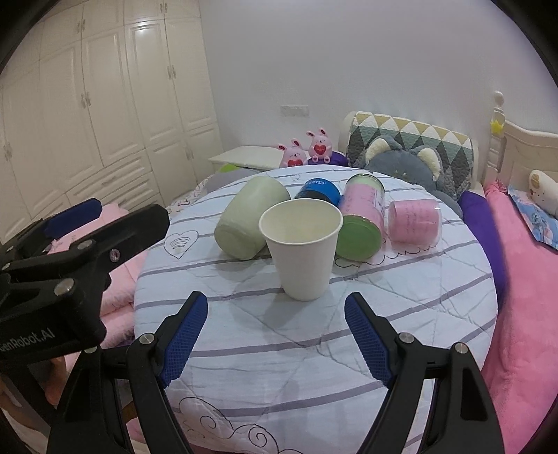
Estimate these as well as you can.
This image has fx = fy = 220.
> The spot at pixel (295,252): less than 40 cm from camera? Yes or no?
yes
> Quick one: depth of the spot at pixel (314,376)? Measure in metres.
0.150
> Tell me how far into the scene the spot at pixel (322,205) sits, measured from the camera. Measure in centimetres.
20.2
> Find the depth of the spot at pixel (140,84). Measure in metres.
1.160
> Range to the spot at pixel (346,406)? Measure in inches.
4.8
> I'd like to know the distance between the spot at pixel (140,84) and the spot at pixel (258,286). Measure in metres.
1.955
